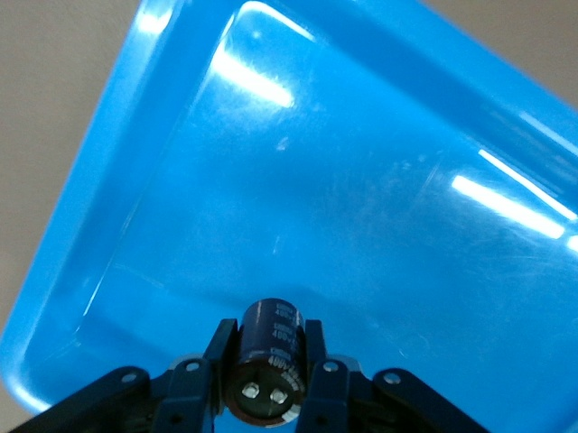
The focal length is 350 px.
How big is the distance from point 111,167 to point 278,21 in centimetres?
9.9

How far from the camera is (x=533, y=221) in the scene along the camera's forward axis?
0.178m

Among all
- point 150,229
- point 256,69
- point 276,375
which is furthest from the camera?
point 150,229

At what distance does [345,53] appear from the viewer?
0.159 meters

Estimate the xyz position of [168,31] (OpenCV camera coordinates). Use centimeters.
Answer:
(-4.9, -7.5, 13.7)

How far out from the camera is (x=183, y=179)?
6.96 inches

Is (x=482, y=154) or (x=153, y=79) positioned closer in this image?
(x=153, y=79)

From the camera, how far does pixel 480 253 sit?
183 mm

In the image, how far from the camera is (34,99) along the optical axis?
0.168 m

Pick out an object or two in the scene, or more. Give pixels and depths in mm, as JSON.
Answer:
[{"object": "capacitor", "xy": [268, 361], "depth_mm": 121}]

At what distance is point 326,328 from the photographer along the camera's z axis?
0.198m

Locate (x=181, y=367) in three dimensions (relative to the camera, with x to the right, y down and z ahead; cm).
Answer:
(-3.7, 5.0, 11.7)

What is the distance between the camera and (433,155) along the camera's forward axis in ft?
0.559

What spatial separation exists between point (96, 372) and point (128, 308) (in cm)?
4.4

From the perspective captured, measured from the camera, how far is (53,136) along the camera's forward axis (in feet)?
0.566

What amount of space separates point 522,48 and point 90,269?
0.770ft

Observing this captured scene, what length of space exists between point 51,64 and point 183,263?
11.4 centimetres

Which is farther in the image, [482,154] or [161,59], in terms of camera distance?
[482,154]
